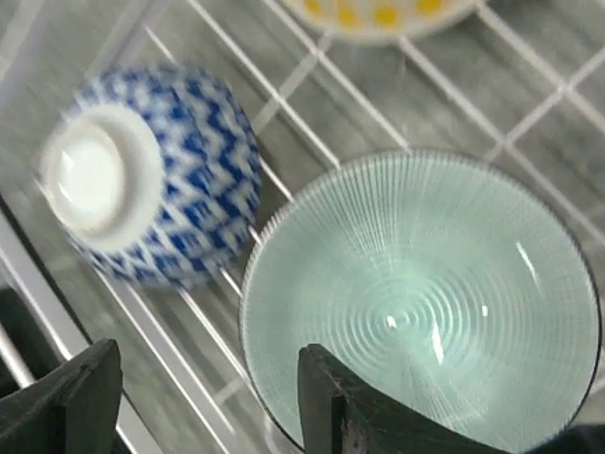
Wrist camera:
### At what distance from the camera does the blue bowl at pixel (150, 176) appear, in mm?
roughly 233 millimetres

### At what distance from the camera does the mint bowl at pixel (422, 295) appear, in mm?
roughly 205 millimetres

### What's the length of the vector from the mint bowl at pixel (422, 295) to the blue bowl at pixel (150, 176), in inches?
roughly 4.7 inches

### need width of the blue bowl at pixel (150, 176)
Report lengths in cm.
roughly 10.2 centimetres

